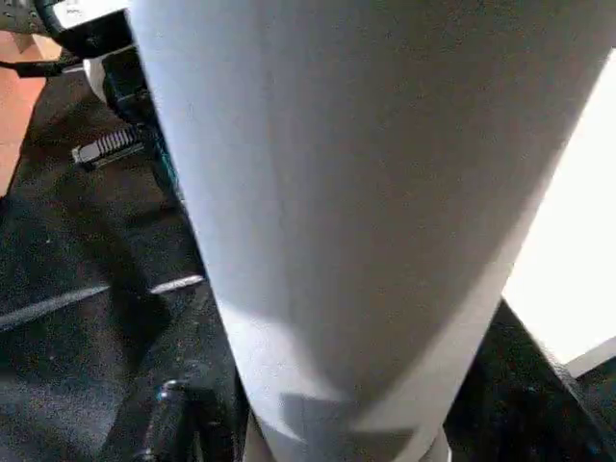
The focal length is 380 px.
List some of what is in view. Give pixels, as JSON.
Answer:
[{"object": "leg", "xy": [366, 193]}]

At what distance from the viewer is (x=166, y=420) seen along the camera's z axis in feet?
0.20

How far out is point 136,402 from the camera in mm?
61

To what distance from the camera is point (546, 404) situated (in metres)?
0.06

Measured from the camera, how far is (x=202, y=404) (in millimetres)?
68
